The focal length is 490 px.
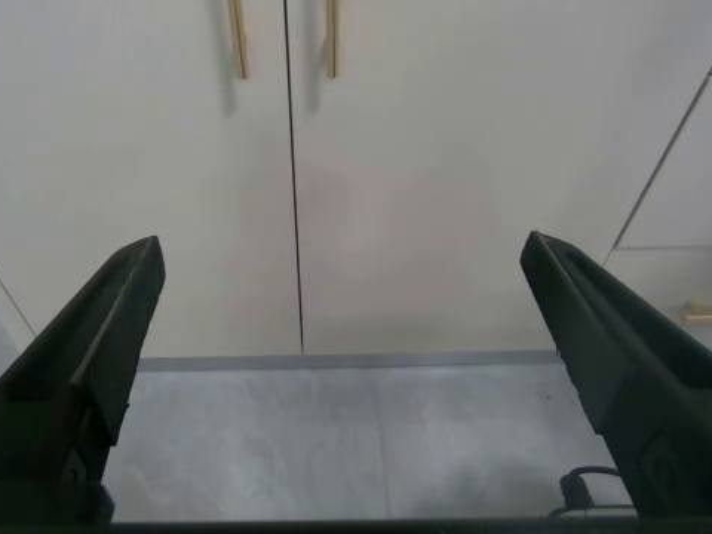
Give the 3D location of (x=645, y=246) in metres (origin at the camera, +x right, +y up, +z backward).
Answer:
(0.362, 0.025, -0.645)

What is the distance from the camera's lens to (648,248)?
0.645 meters

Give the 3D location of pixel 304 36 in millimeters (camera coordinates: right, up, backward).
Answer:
(-45, 198, -418)

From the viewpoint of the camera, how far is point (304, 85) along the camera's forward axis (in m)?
0.446

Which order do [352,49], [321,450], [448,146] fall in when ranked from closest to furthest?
[352,49] → [448,146] → [321,450]

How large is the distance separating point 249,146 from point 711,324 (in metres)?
0.725

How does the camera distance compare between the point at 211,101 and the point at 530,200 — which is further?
the point at 530,200

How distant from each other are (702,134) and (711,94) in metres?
0.046

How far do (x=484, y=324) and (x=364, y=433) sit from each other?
0.836ft

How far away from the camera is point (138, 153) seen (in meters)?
0.479

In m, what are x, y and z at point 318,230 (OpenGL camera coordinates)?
(-0.046, 0.042, -0.568)

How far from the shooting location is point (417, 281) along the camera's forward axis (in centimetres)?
64.7

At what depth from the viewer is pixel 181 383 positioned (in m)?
0.803

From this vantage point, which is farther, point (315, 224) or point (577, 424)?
point (577, 424)

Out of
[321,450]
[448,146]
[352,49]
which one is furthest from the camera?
[321,450]

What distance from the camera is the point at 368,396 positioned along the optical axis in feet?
2.686

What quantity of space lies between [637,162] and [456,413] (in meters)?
0.458

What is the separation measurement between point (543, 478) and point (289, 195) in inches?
22.44

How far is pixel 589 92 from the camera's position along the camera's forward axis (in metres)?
0.487

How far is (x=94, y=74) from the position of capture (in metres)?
0.421

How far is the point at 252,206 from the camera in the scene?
21.20 inches

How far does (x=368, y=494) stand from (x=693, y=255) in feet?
1.778
